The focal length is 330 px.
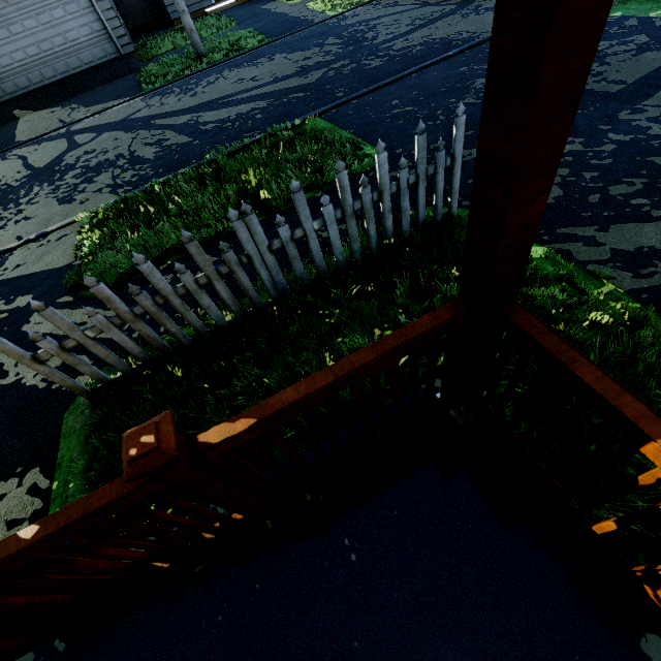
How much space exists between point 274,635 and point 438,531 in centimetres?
85

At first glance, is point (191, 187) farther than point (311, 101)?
No

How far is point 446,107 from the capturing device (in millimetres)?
5164

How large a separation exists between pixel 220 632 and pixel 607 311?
2.95m

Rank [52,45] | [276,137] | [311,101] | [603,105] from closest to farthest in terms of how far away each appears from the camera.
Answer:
[603,105], [276,137], [311,101], [52,45]

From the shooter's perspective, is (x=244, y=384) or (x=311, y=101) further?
(x=311, y=101)

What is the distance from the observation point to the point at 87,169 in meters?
7.37

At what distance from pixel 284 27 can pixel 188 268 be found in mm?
12454

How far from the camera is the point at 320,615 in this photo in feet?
4.74

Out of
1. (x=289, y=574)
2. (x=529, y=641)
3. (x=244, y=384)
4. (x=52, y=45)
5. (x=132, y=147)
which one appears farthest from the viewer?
(x=52, y=45)

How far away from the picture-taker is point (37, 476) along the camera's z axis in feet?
8.83

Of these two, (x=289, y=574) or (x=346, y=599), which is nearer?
(x=346, y=599)

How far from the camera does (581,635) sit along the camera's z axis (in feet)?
4.08

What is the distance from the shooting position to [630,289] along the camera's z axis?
2.48 m

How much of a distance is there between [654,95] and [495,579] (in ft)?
19.2

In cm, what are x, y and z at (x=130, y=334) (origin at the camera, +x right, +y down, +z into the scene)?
(-215, 4, 356)

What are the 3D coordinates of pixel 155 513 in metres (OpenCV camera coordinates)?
(-0.63, 0.66, 1.19)

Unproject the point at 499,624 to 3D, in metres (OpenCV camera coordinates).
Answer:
(0.67, 1.16, 1.31)

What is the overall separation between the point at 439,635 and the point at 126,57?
1823 cm

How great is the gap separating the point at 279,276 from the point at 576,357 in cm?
243

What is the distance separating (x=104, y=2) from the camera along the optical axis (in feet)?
38.6

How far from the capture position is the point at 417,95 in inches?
227

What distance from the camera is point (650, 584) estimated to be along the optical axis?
1.02 metres
